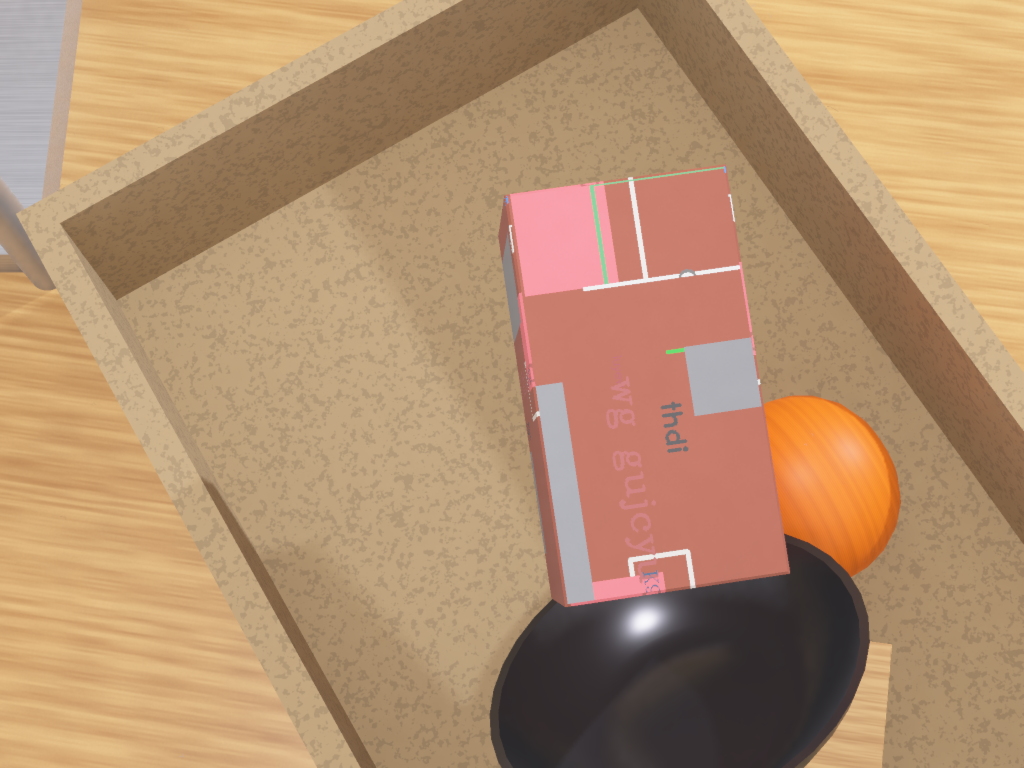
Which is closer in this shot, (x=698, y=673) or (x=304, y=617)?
(x=698, y=673)

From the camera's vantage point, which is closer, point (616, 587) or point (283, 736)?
point (616, 587)

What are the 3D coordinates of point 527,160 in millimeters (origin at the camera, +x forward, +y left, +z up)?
(719, -6, 87)

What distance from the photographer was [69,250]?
641 mm

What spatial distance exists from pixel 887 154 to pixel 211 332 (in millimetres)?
269

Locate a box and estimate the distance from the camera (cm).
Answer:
[640,386], 53.7 cm

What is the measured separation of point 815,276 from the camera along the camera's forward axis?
2.277 feet

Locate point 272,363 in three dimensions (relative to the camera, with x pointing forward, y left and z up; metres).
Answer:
(0.699, 0.091, 0.008)

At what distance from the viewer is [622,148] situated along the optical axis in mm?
718

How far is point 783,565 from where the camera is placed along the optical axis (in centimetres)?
53.5

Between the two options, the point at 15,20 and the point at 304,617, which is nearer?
the point at 304,617

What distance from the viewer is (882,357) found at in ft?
2.235

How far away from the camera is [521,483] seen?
676 millimetres

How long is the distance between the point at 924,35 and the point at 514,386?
0.711 feet

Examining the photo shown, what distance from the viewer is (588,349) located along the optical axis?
0.538 meters

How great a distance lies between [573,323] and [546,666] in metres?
0.132

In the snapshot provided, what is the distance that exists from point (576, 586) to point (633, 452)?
4.2 centimetres

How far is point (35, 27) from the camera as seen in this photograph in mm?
739
